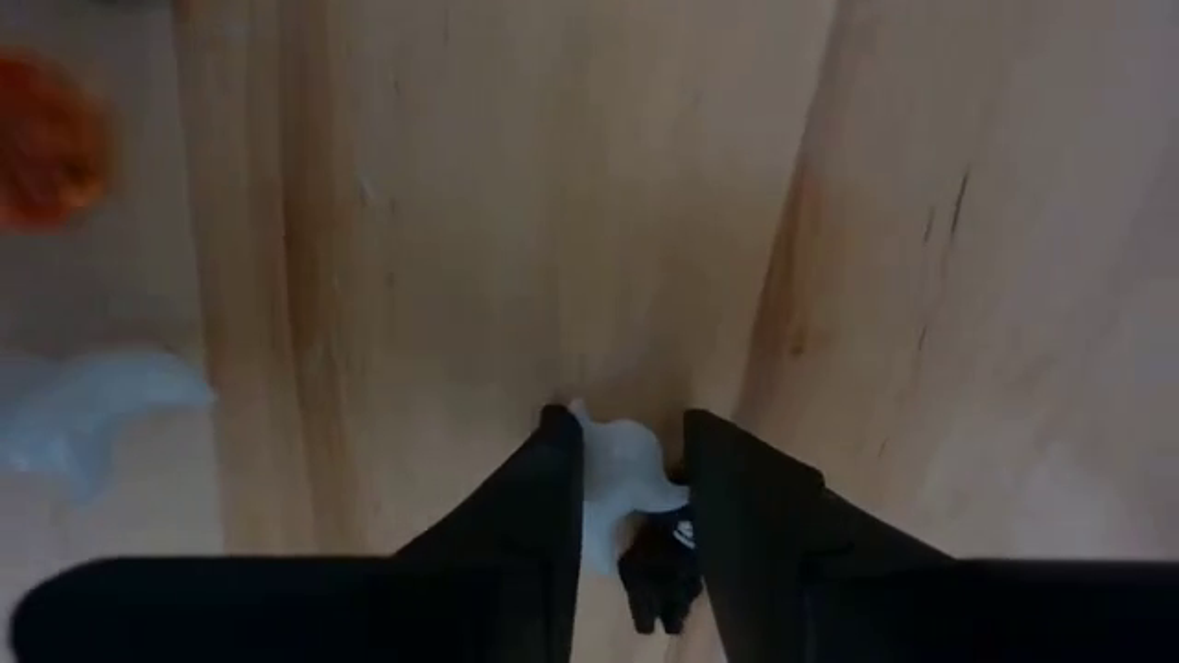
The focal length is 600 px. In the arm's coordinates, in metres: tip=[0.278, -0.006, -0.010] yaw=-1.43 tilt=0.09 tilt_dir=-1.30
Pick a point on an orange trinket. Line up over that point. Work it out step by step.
Orange trinket: pixel (46, 137)
Going straight down, the gripper lands at: (649, 440)
Gap right in the image ~ -0.083 m
Gap up in the image ~ 0.053 m
Image right, in the arm's axes = (cos(yaw), sin(yaw)) = (cos(-1.43), sin(-1.43)) = (0.140, -0.990)
Image up, in the arm's axes = (-sin(yaw), cos(yaw)) = (0.990, 0.140)
Move = gap right * image right + gap up * image up = -0.083 * (0.140, -0.990) + 0.053 * (0.990, 0.140) = (0.041, 0.090) m
Target = tip + move = (0.278, -0.006) + (0.041, 0.090) = (0.319, 0.084) m
Length of the move = sqrt(0.041**2 + 0.090**2) = 0.099 m
Lined up before moving (within 0.02 m)? 0.099 >= 0.02, so no
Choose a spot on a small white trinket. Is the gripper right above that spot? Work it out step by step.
Small white trinket: pixel (618, 466)
Going straight down, the gripper lands at: (649, 440)
Gap right in the image ~ -0.006 m
Gap up in the image ~ -0.002 m
Image right, in the arm's axes = (cos(yaw), sin(yaw)) = (cos(-1.43), sin(-1.43)) = (0.140, -0.990)
Image up, in the arm's axes = (-sin(yaw), cos(yaw)) = (0.990, 0.140)
Move = gap right * image right + gap up * image up = -0.006 * (0.140, -0.990) + (-0.002) * (0.990, 0.140) = (-0.003, 0.006) m
Target = tip + move = (0.278, -0.006) + (-0.003, 0.006) = (0.275, 0.000) m
Length of the move = sqrt((-0.003)**2 + 0.006**2) = 0.007 m
Lined up (within 0.02 m)? 0.007 < 0.02, so yes
